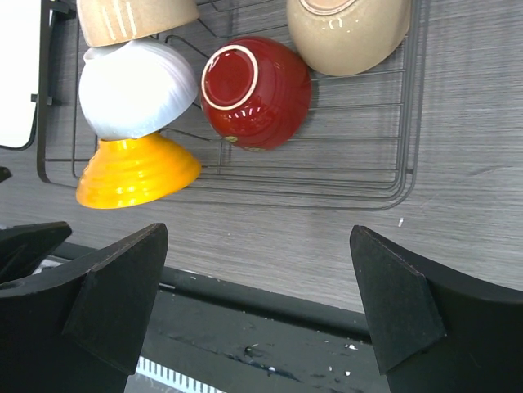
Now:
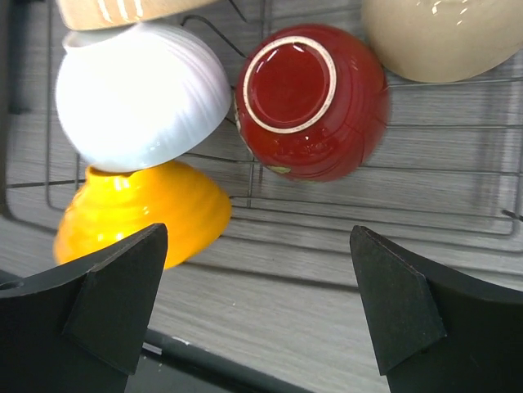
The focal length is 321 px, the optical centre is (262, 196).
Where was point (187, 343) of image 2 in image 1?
[195, 273]
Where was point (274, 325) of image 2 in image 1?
[260, 246]
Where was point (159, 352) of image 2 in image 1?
[173, 287]
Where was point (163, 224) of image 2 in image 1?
on the gripper
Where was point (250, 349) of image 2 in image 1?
[243, 269]
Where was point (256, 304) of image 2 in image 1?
[246, 231]
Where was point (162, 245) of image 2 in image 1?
on the gripper
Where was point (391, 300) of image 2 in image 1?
on the gripper
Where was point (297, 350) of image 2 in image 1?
[279, 264]
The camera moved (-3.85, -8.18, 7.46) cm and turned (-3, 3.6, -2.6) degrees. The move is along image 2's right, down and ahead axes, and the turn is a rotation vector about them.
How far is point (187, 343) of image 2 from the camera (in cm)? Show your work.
In image 1: (195, 273)
Lens distortion: small
Corrected for the turn = (195, 273) rotated by (3, -3.6, 2.6) degrees = (171, 253)
Shift in y = 253 - 343 = -90 px
Pixels from centre = 253 - 196 = 57 px
Depth = (focal length * move down - pixels from centre * move ahead) / shift = (321 * (-8.18) - 57 * 7.46) / (-90) = (-2625.78 - 425.22) / (-90) = -3051 / (-90) = 33.9 cm
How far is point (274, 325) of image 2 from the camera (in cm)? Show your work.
In image 1: (260, 246)
Lens distortion: small
Corrected for the turn = (260, 246) rotated by (3, -3.6, 2.6) degrees = (238, 228)
Shift in y = 228 - 325 = -97 px
Pixels from centre = 228 - 196 = 32 px
Depth = (focal length * move down - pixels from centre * move ahead) / shift = (321 * (-8.18) - 32 * 7.46) / (-97) = (-2625.78 - 238.72) / (-97) = -2864.5 / (-97) = 29.5 cm
